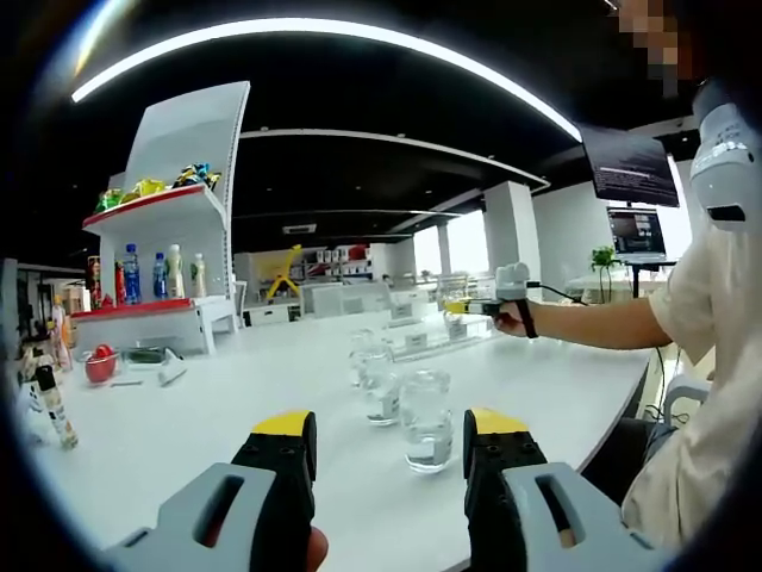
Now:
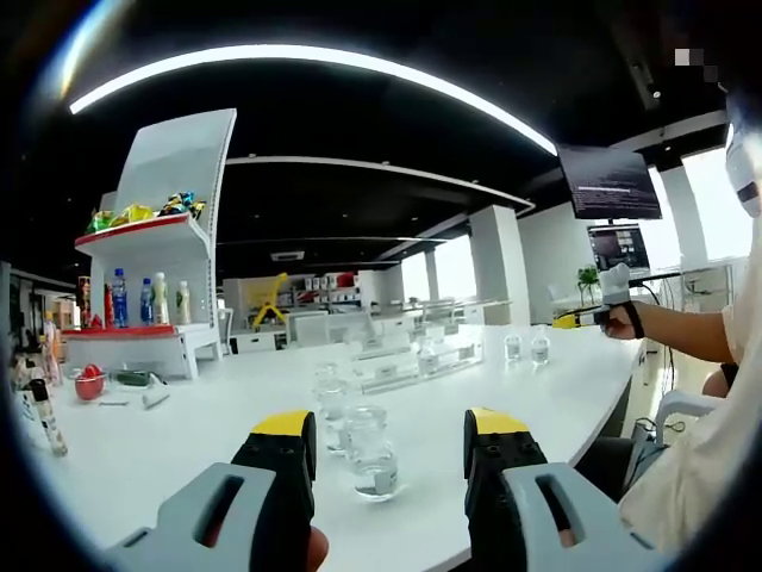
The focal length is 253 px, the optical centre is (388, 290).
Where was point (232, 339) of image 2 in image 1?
[245, 312]
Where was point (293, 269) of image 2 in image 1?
[305, 242]
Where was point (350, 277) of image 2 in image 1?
[362, 249]
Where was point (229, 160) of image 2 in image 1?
[242, 133]
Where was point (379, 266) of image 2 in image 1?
[391, 239]
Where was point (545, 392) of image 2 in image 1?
[574, 364]
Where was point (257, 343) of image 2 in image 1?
[271, 316]
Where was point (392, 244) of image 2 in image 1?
[405, 217]
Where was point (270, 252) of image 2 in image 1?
[282, 225]
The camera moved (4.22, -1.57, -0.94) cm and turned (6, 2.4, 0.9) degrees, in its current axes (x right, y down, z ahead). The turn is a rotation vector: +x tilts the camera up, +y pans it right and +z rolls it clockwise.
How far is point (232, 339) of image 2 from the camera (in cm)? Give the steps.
Same point in image 1: (245, 312)
Lens distortion: too large to triangulate
Depth: about 211.4 cm
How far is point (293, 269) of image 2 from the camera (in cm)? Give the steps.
Same point in image 1: (305, 242)
Lens distortion: small
Corrected for the turn = (305, 242) rotated by (-6, -2.4, -0.9) degrees = (294, 270)
Shift in x = 294 - 293 = 1 px, too small to triangulate
Depth: about 620.3 cm
